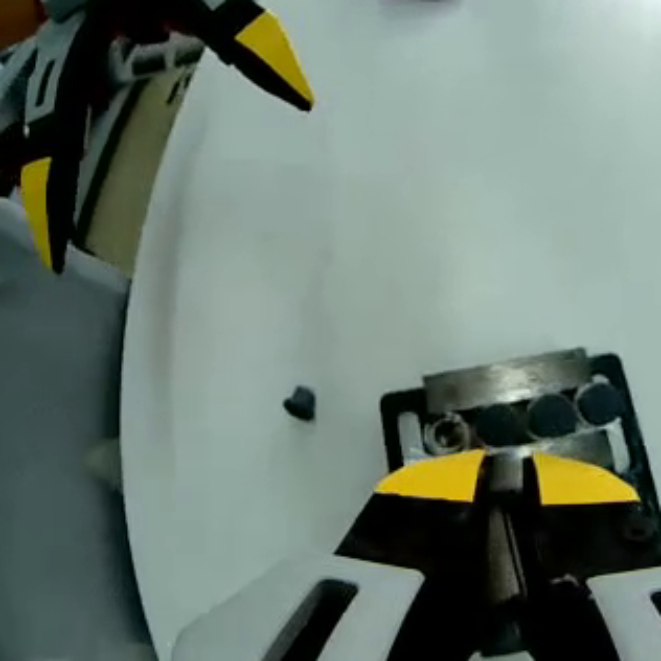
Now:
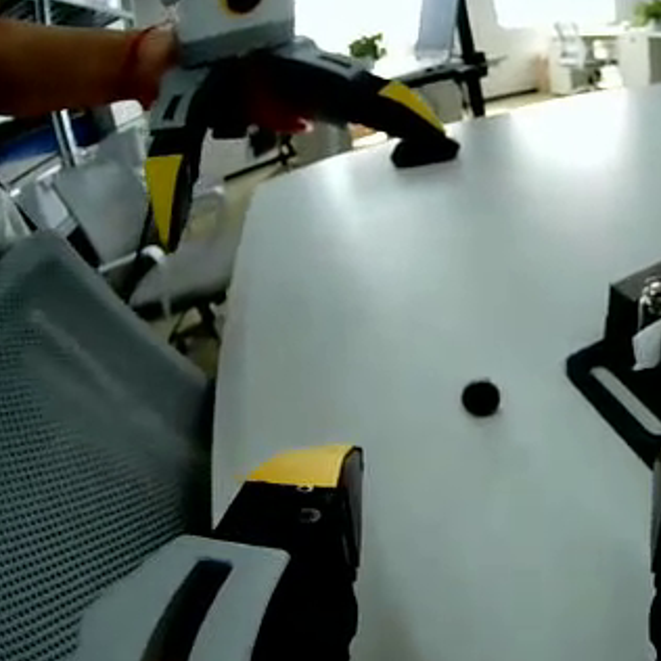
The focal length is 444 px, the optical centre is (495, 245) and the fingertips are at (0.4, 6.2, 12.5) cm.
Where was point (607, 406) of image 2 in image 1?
[394, 453]
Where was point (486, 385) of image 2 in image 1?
[309, 393]
